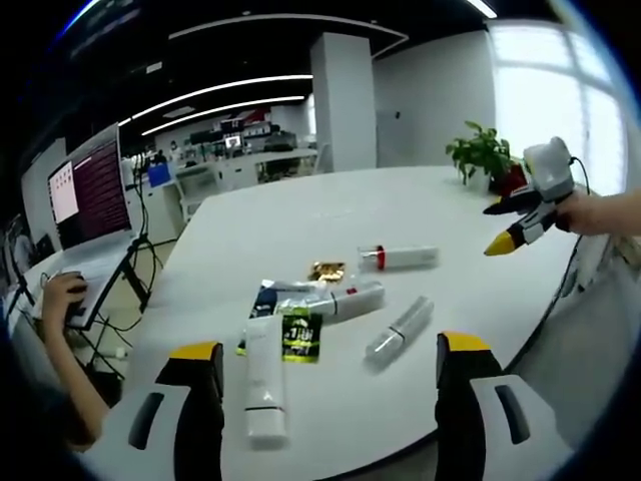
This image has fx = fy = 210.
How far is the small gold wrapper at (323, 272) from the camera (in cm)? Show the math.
Physical size ≈ 6.4 cm
Opposite edges: (310, 272), (344, 272)
Size in the image = 344 - 310 = 34 px
Distance = focal length × physical size / size in the image = 210 × 6.4 / 34 = 39.5 cm
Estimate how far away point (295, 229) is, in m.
0.582
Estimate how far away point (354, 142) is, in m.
2.815
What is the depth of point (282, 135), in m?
3.486
